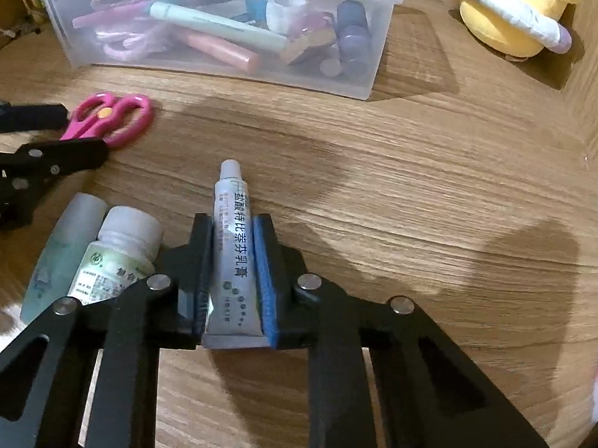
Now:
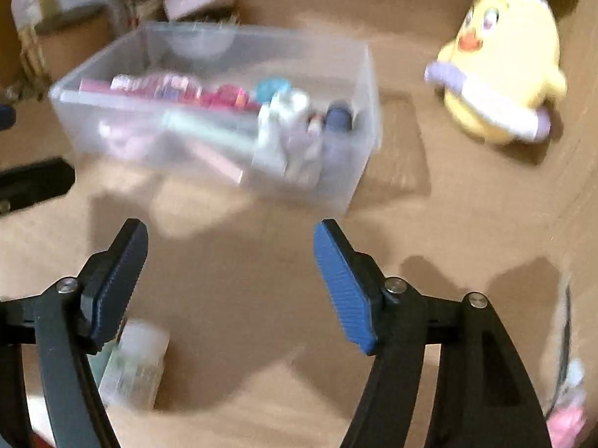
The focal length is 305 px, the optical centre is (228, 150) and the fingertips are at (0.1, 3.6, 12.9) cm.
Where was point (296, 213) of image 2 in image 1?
[310, 101]
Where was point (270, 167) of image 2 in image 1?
[280, 51]
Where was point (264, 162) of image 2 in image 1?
[273, 46]
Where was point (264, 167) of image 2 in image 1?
[273, 51]
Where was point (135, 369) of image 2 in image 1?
[117, 266]
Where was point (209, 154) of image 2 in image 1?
[212, 41]
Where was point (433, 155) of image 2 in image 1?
[456, 59]
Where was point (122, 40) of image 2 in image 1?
out of view
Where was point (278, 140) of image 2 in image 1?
[288, 23]
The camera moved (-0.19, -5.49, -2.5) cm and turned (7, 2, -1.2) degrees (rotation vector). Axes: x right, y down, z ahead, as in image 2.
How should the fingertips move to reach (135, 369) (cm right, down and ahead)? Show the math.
Match in image 1: (117, 266)
Lens distortion: too large to triangulate
Estimated depth ≈ 11.3 cm
Right of the camera ≈ -4.5 cm
Down from the camera ≈ 10.5 cm
From the fingertips = (right, down, depth) − fingertips = (-4.5, 10.5, 11.3) − (0.1, 3.6, 12.9) = (-4.6, 6.9, -1.6) cm
Between the fingers? no
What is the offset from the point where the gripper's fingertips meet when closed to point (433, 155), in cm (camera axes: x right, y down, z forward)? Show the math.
Match in image 1: (456, 59)
Lens distortion: too large to triangulate
Estimated depth ≈ 25.1 cm
Right of the camera ≈ 20.2 cm
Down from the camera ≈ 0.5 cm
From the fingertips = (right, down, depth) − fingertips = (20.2, 0.5, 25.1) − (0.1, 3.6, 12.9) = (20.1, -3.1, 12.2) cm
Between the fingers? no
